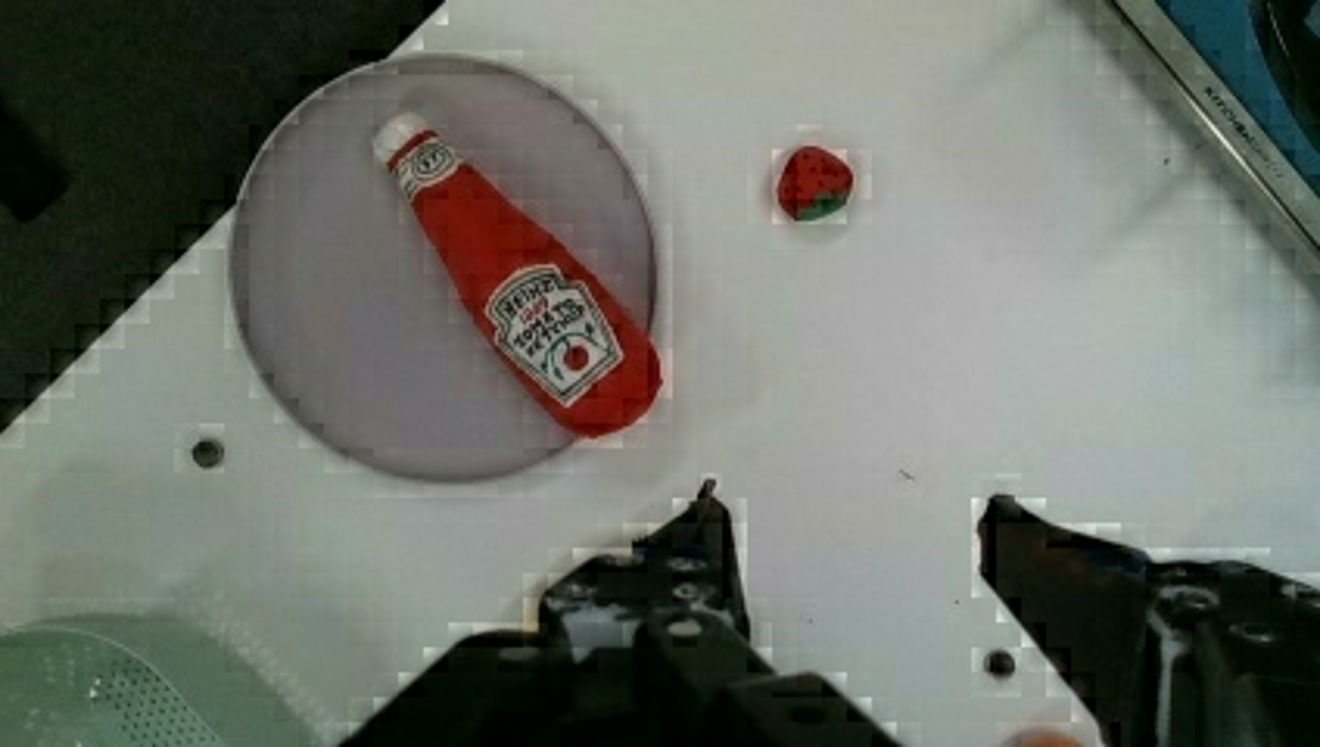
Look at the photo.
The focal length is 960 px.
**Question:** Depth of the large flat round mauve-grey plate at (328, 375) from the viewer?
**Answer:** About 53.3cm

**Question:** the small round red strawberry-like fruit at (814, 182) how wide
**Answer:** About 3.8cm

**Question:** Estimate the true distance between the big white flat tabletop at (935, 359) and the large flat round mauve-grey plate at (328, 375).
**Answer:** About 34.6cm

